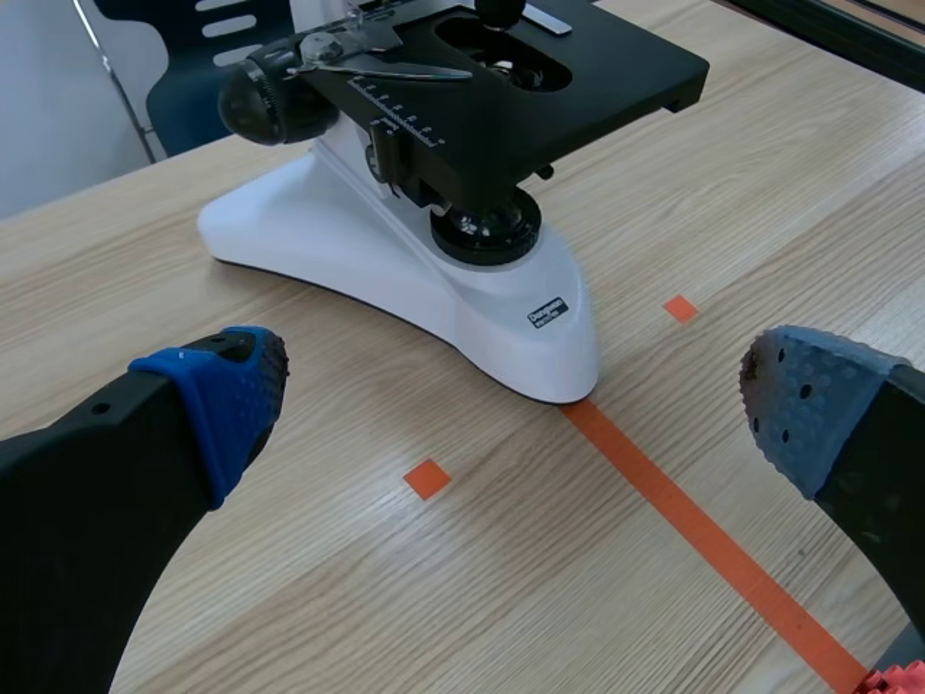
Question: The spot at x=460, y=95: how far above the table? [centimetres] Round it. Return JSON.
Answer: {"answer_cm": 18}

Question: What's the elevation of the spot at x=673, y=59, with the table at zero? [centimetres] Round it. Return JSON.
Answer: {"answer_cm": 18}

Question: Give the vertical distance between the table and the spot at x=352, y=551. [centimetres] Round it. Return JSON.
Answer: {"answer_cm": 0}

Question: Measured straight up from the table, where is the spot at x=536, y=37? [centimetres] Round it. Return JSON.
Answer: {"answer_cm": 18}

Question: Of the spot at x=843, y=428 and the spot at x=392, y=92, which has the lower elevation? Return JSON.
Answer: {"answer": "spot at x=392, y=92"}

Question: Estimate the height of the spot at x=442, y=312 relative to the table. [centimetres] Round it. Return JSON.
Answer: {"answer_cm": 5}

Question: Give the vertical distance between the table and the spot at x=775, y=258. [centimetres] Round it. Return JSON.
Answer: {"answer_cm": 0}

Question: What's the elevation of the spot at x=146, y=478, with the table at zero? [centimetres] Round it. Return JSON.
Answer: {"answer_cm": 23}

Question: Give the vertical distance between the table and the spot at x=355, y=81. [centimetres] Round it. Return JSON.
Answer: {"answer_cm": 18}

